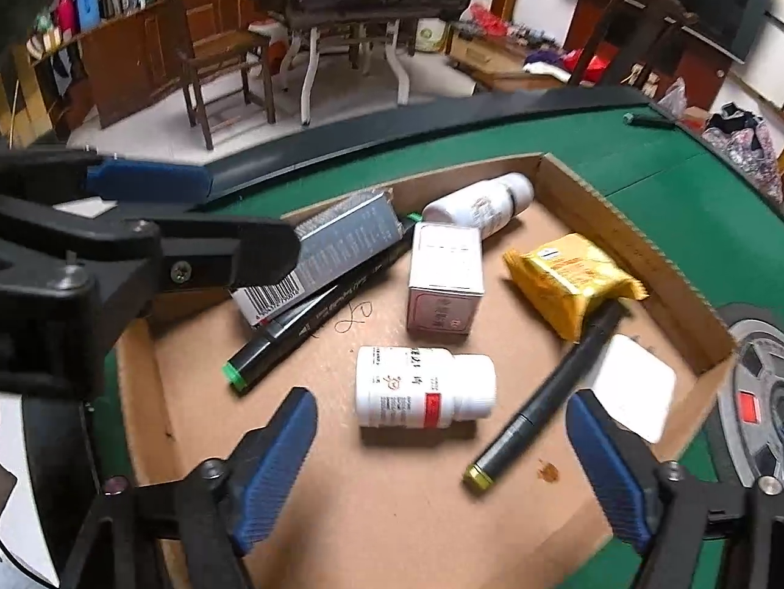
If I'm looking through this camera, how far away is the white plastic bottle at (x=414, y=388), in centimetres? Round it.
14 centimetres
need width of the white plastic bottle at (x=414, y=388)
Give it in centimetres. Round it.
3 centimetres
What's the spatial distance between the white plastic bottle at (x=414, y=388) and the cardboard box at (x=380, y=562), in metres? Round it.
0.08 metres
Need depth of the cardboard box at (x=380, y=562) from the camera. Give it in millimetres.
124 millimetres
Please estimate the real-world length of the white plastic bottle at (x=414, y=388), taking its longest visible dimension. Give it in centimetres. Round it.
6 centimetres
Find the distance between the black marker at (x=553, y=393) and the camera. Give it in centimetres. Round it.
17 centimetres
